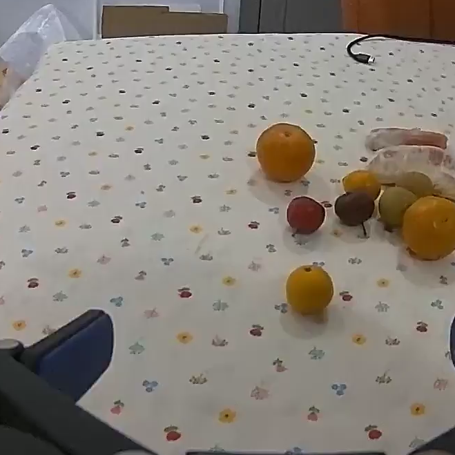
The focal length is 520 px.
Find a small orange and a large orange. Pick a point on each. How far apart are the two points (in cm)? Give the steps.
Small orange: at (433, 225), depth ≈ 30.1 cm
Large orange: at (284, 147), depth ≈ 35.7 cm
Gap across the image ≈ 10.4 cm
Depth gap = 35.7 - 30.1 = 5.6 cm
Total distance = sqrt(gap across the image^2 + depth gap^2) = sqrt(10.4^2 + 5.6^2) = 11.8 cm
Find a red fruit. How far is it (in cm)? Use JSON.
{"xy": [303, 213], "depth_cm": 31.8}
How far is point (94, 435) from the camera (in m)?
0.06
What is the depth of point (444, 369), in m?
0.24
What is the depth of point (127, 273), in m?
0.28
